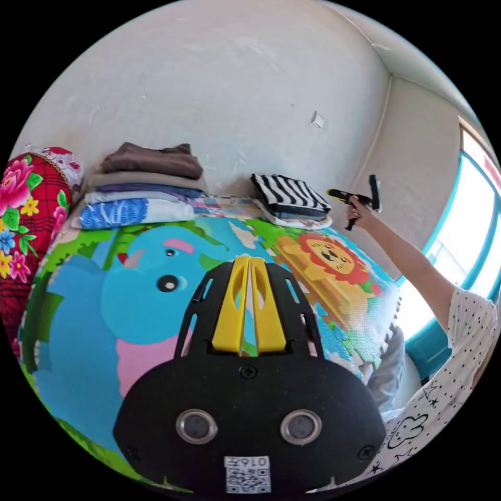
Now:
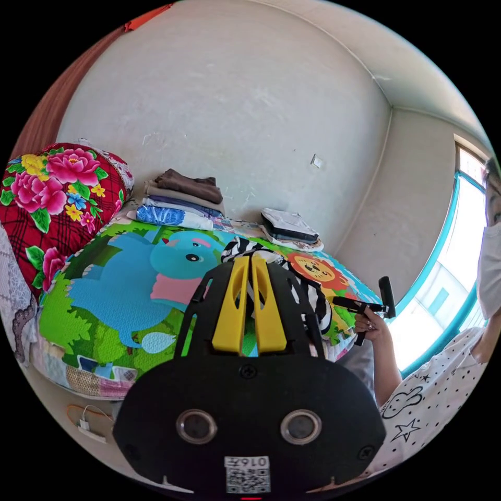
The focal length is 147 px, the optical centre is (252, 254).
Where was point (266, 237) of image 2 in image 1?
[266, 216]
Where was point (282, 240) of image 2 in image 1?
[287, 219]
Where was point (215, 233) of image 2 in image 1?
[198, 222]
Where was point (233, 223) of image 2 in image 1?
[220, 201]
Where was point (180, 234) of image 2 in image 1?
[146, 236]
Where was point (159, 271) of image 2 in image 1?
[120, 331]
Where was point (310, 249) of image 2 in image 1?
[318, 226]
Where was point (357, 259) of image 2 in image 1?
[358, 230]
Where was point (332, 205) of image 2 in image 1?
[332, 171]
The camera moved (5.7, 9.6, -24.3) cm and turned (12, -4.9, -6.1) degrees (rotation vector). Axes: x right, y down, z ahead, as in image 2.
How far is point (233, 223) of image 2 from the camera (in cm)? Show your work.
Same point in image 1: (220, 201)
Lens distortion: small
With the camera's turn undone = (220, 201) rotated by (-12, 4.9, 6.1) degrees = (238, 232)
Parallax in y = 232 - 223 = 9 px, too small to triangulate
Depth ≈ 115.2 cm
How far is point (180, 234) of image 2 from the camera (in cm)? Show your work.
Same point in image 1: (146, 236)
Lens distortion: too large to triangulate
Depth ≈ 65.9 cm
